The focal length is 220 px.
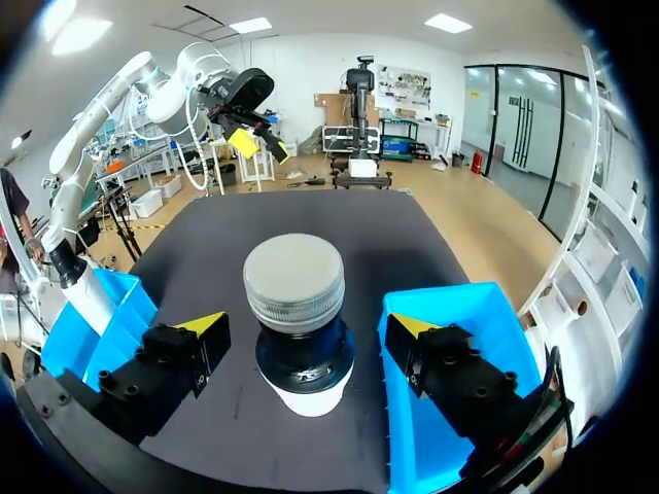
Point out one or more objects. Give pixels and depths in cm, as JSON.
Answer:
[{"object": "bottle", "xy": [299, 320], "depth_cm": 7.6}]

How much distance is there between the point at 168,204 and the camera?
241.8cm

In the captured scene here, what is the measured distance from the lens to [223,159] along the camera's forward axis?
3.790 m

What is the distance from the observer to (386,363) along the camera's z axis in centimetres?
20.8

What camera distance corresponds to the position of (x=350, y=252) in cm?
39.4

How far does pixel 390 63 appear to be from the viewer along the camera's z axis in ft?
9.493

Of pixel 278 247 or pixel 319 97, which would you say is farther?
pixel 319 97

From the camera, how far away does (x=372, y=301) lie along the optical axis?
304 millimetres

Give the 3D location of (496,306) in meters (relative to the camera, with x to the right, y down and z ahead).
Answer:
(0.233, 0.085, 0.202)

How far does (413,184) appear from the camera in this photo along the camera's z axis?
2.597 m

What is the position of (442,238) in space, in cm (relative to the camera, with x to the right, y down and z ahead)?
(27.1, -0.6, 42.0)

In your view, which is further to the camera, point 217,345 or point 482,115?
point 482,115

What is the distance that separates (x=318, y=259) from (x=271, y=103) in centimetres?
426.5

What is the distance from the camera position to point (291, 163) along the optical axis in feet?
11.246

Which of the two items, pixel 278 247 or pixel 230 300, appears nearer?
pixel 278 247

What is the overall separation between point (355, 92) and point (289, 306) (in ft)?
8.140

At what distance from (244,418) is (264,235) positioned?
34.6 cm

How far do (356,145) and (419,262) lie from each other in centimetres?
226.0
